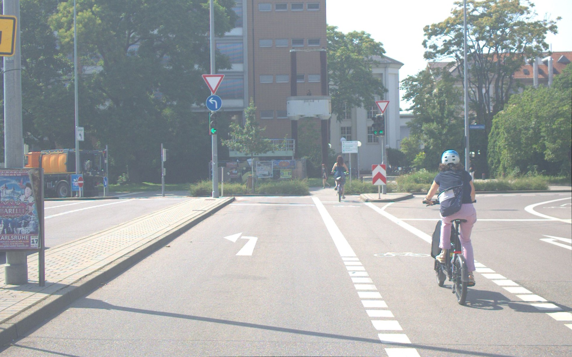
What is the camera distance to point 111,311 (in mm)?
10195

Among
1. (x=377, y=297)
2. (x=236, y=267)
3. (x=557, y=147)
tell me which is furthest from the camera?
(x=557, y=147)

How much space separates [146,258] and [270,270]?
2088mm

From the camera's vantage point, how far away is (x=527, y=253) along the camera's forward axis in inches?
671

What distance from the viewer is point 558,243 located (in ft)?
62.1

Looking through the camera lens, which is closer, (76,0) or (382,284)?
(382,284)

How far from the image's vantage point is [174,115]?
252 ft

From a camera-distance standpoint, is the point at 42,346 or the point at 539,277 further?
the point at 539,277

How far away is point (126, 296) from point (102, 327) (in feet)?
6.59

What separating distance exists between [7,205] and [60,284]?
104 centimetres

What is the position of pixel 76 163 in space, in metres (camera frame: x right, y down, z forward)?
(-12.83, -0.71, 63.10)

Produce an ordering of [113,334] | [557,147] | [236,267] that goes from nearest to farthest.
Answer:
[113,334], [236,267], [557,147]

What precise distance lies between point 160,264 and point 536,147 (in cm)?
5773

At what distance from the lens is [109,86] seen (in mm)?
79382

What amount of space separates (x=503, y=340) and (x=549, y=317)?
1293mm

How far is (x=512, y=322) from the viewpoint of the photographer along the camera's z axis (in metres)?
9.86

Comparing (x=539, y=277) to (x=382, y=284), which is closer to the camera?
(x=382, y=284)

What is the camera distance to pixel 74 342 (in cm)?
853

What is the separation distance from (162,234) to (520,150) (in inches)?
2165

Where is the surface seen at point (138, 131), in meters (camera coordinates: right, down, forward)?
(-10.68, -3.17, 75.05)

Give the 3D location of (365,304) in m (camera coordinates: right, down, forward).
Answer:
(0.88, 1.38, 10.90)

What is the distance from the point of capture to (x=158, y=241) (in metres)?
17.2

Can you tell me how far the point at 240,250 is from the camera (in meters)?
17.0
